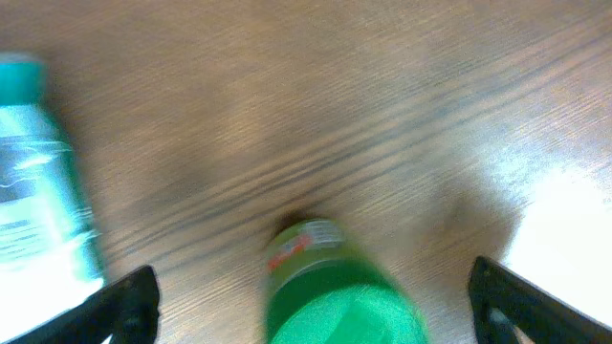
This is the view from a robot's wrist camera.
1. How far above or below the gripper's pointing line does the green lid at column 22, row 68 sit in the in-hand camera? A rough figure will do. Don't use digits.
Up: five centimetres.
2. How far sideways must you move the gripper to be aligned with the green lid at column 22, row 68? A rough figure will do. Don't use digits.
Left: fourteen centimetres.
3. How far is the green lid at column 22, row 68 in front of your fingers, counting only the gripper's forward direction? A rough figure will do. Don't use digits.
Nine centimetres.
